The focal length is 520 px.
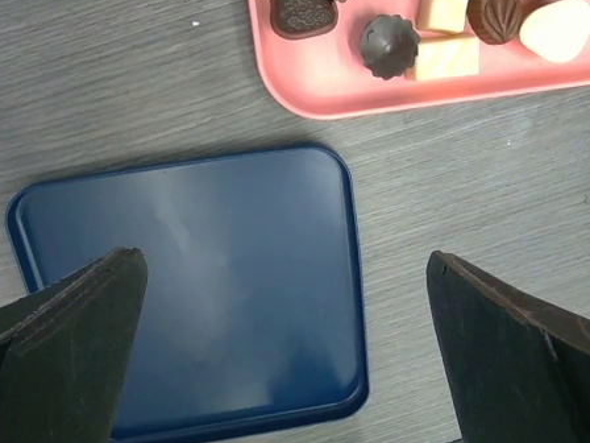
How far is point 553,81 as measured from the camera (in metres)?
0.270

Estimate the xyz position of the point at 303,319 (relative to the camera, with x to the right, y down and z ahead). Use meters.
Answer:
(0.005, 0.060, 0.322)

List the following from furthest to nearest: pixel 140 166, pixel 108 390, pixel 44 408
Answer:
pixel 140 166 > pixel 108 390 > pixel 44 408

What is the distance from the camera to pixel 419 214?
0.303 m

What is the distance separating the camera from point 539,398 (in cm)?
8.5

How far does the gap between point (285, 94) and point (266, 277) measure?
0.358 ft

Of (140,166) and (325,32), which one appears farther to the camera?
(140,166)

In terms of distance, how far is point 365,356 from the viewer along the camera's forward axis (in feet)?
1.093

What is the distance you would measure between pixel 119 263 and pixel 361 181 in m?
0.186

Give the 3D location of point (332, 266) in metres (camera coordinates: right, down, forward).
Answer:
(0.022, 0.027, 0.310)

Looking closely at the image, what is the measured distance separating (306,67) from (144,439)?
25.8 centimetres

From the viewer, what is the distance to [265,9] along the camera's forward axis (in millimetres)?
248

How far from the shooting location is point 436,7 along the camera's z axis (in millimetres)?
244

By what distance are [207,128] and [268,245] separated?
2.99 inches

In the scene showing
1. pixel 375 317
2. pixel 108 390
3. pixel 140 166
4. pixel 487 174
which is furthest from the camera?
pixel 375 317

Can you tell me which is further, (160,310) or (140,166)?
(160,310)

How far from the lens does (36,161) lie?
270 mm

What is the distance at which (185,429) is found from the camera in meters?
0.346

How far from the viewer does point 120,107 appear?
26.3 cm

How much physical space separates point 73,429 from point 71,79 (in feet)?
0.663

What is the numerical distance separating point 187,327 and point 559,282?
0.775ft

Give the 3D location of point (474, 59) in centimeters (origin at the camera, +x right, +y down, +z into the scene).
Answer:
(9.0, -8.1, 25.4)

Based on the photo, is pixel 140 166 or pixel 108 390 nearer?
pixel 108 390
